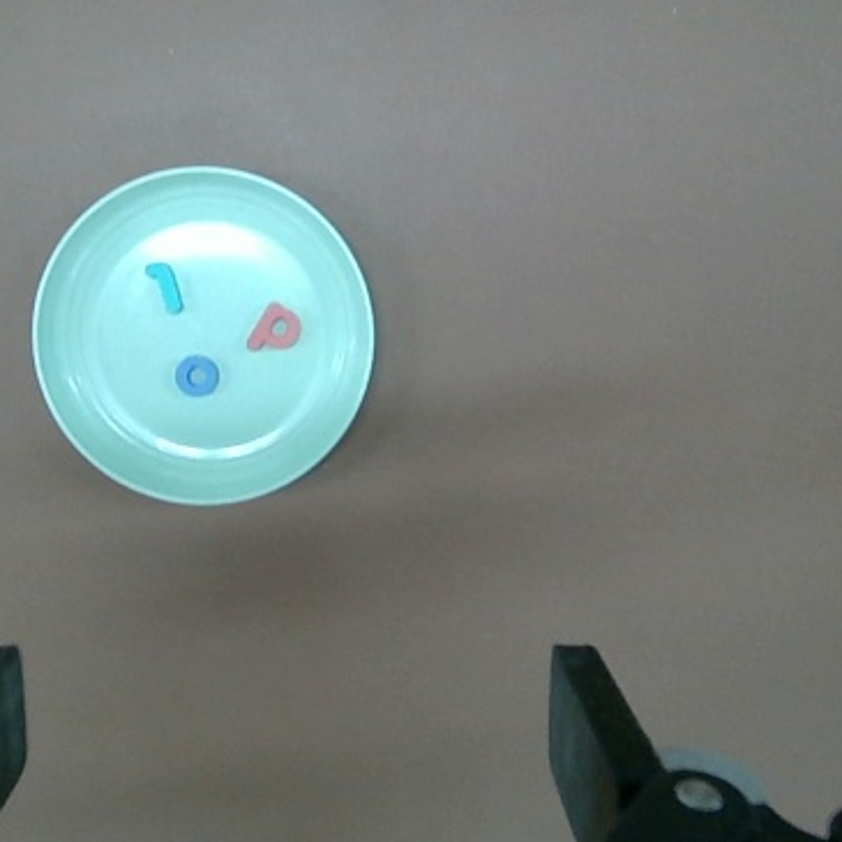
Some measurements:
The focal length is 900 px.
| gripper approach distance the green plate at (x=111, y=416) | 36.8 centimeters |
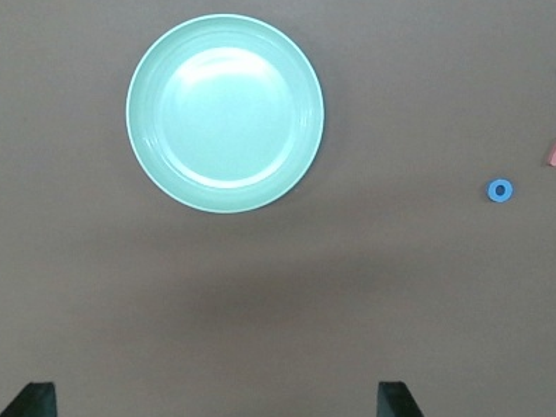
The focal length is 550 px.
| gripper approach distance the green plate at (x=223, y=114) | 40.7 centimeters |
